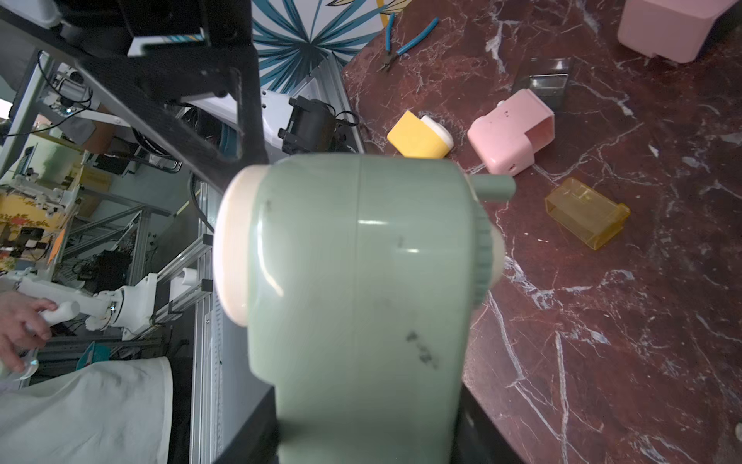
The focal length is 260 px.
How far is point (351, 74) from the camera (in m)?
0.574
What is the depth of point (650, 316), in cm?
24.0
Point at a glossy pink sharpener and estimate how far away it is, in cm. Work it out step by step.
Position in the image: (511, 132)
Edges: (497, 105), (534, 162)
Apparent size = √((534 - 497)² + (162 - 105)²) = 68 px
Physical size ≈ 7.6 cm
Depth = focal length × physical size / apparent size = 260 × 7.6 / 68 = 29.1 cm
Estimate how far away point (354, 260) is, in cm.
5.9
